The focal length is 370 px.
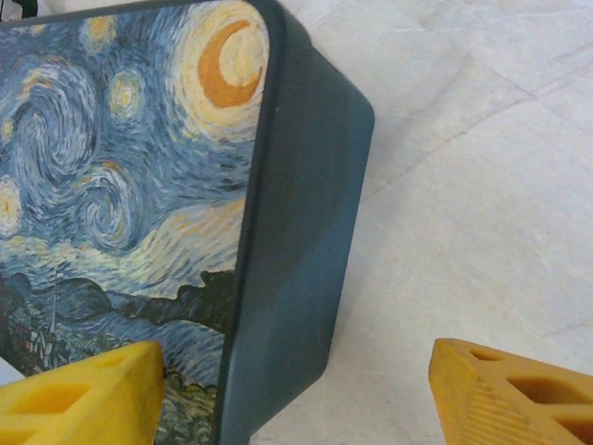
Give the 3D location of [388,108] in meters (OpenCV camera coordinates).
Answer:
(0.038, -0.045, 0.142)

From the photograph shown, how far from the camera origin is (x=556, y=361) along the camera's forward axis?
11.4cm

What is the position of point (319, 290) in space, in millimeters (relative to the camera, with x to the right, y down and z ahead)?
(9, 23, 127)

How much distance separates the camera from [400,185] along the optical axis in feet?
0.46

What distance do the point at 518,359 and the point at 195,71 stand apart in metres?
0.10

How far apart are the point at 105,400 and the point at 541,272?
12.7 cm

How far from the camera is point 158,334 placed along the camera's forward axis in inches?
3.77

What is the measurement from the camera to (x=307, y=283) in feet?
0.38

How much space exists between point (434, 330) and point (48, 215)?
141 mm

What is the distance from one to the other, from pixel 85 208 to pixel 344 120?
0.09m

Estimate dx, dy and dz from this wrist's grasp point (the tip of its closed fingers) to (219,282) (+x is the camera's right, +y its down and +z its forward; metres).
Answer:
(-0.019, -0.021, -0.007)

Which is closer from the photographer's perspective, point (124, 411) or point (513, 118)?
point (124, 411)

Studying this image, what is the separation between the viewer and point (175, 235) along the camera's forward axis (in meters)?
0.09

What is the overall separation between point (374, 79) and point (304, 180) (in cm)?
7.1

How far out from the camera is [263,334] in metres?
0.10

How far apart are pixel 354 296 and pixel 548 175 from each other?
3.13 inches

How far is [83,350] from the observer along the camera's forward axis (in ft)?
0.37

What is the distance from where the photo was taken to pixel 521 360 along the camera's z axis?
7.6 cm

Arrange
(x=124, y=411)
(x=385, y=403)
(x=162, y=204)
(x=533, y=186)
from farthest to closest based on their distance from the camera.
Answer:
1. (x=385, y=403)
2. (x=533, y=186)
3. (x=162, y=204)
4. (x=124, y=411)

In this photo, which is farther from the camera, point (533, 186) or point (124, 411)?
point (533, 186)

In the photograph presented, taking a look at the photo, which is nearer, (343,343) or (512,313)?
(512,313)

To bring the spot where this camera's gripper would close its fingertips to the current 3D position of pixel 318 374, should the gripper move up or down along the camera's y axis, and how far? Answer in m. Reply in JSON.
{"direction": "down", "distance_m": 0.027}

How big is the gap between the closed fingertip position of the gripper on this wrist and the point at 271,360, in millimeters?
13

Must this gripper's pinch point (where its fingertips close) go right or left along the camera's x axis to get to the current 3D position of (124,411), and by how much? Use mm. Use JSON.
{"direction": "left", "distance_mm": 35}

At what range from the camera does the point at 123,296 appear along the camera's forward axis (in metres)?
0.10

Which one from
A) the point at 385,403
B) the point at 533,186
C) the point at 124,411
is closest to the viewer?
the point at 124,411

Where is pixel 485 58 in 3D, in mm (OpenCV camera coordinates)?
(67, -57, 125)
